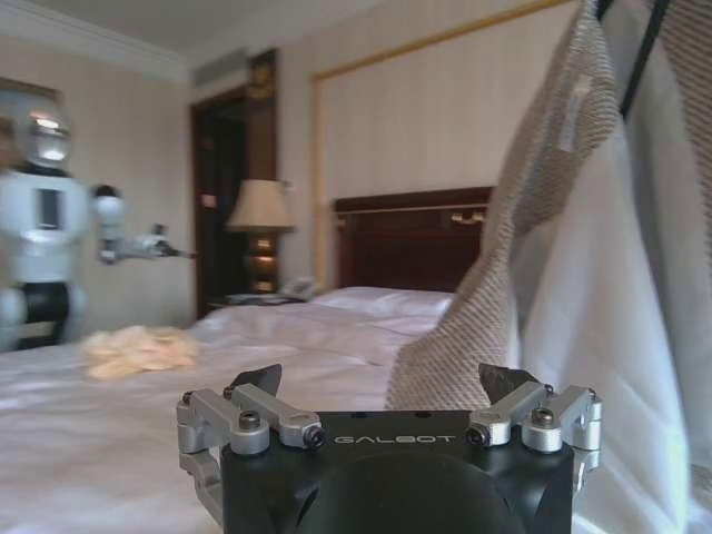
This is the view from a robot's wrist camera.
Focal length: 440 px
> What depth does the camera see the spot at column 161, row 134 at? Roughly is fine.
It's roughly 3.6 metres from the lens.
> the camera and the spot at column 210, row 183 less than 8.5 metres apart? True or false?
True.
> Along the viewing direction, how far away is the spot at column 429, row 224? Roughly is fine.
Estimated at 2.3 metres.
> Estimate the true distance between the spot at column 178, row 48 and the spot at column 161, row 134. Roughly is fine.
I get 0.7 metres.
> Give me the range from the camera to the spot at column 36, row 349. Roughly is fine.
It's 1.4 metres away.
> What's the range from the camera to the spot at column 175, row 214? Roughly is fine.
3.7 metres or so.
